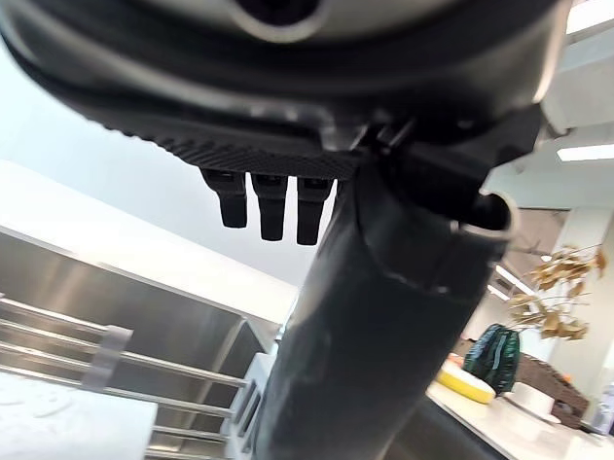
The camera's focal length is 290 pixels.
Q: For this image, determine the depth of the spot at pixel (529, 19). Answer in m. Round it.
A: 0.04 metres
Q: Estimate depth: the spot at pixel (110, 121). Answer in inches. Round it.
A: 2 inches
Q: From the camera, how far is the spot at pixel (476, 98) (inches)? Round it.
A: 2 inches
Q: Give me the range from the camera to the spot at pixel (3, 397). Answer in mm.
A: 121 millimetres
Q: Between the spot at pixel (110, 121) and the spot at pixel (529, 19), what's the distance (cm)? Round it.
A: 7 centimetres
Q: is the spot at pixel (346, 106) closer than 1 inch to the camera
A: no
